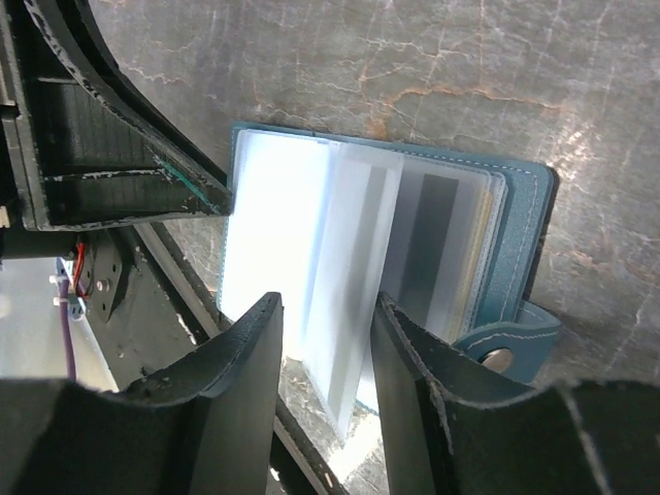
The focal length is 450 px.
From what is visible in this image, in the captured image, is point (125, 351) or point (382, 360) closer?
point (382, 360)

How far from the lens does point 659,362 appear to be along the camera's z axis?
11.6 centimetres

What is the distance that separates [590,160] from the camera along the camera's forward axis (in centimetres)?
12.5

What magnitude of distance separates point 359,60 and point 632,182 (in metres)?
0.11

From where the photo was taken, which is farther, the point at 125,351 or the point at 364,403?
the point at 125,351

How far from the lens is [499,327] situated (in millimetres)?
122

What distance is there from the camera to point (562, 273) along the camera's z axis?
13.1 cm

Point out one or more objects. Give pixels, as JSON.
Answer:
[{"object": "clear sleeve", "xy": [349, 258]}]

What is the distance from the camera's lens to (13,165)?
0.17m

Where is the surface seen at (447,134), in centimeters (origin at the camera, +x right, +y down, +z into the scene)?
(4.1, -3.9, 15.5)

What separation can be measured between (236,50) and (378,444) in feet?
0.68

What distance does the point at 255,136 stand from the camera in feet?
0.69

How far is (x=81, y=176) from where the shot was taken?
0.630ft

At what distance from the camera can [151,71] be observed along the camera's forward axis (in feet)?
0.99

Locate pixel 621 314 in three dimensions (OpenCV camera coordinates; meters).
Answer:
(0.080, 0.018, 0.121)

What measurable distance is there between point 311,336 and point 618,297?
109 mm

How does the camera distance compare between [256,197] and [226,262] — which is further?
[226,262]

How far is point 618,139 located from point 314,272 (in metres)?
0.11
